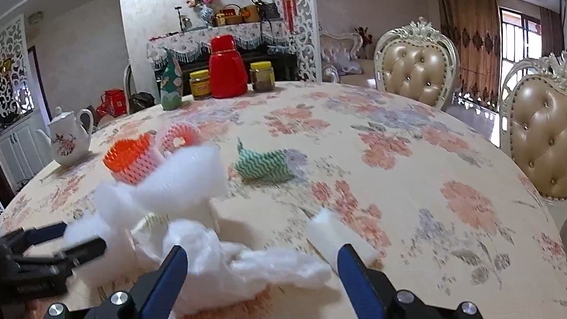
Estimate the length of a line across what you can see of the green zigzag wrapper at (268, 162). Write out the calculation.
True span ≈ 7.0 cm
Edge pixels: (238, 159), (287, 165)
Apparent span = √((287 − 238)² + (165 − 159)²) = 49 px
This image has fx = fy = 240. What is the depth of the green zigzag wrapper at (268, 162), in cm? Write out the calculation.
Distance = focal length × true span ÷ apparent span = 240 × 7.0 ÷ 49 = 34.3 cm
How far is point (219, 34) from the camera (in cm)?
218.7
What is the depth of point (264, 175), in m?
0.35
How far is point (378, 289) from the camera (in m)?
0.08
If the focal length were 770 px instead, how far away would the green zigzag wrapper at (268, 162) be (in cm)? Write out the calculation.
Distance = focal length × true span ÷ apparent span = 770 × 7.0 ÷ 49 = 110.0 cm
